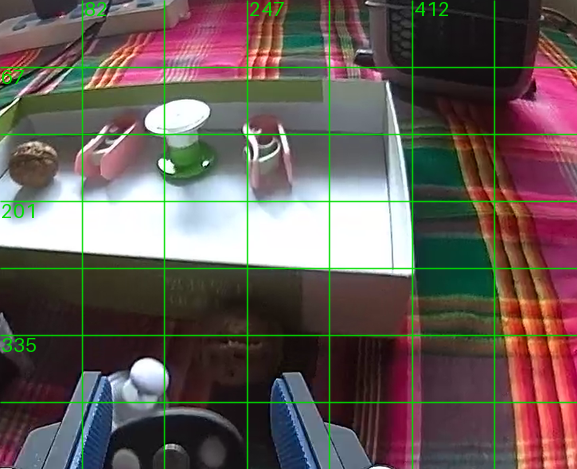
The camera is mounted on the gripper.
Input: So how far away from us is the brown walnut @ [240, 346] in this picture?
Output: approximately 0.156 metres
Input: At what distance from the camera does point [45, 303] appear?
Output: approximately 0.197 metres
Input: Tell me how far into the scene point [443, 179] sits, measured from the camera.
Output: approximately 0.258 metres
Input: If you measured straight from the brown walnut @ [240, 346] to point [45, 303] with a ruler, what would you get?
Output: approximately 0.101 metres
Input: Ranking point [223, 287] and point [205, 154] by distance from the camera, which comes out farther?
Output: point [205, 154]
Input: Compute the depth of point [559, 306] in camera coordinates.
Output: approximately 0.192 metres
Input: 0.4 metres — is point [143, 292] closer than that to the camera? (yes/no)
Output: yes
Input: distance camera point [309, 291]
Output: approximately 0.168 metres
